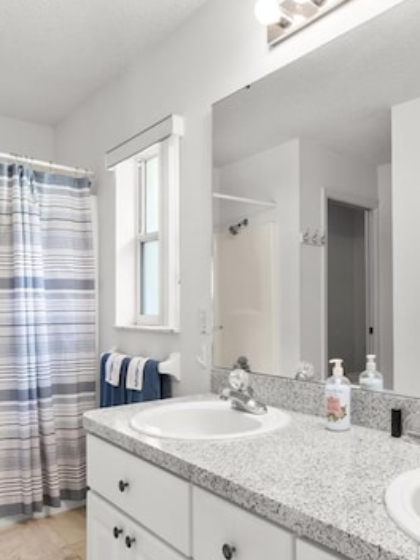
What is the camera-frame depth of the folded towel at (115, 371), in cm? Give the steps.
Opposite edges: (117, 352), (110, 385)
Actual span across the view ≈ 16.5 cm
Span in the image = √((117 - 110)² + (385 - 352)²) = 34 px
Focal length ≈ 470 px
Distance from the camera = focal length × actual span / span in the image = 470 × 16.5 / 34 = 228.1 cm
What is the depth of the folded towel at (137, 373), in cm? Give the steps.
Opposite edges: (138, 356), (132, 390)
Actual span across the view ≈ 15.7 cm
Span in the image = √((138 - 132)² + (390 - 356)²) = 35 px
Distance from the camera = focal length × actual span / span in the image = 470 × 15.7 / 35 = 210.8 cm
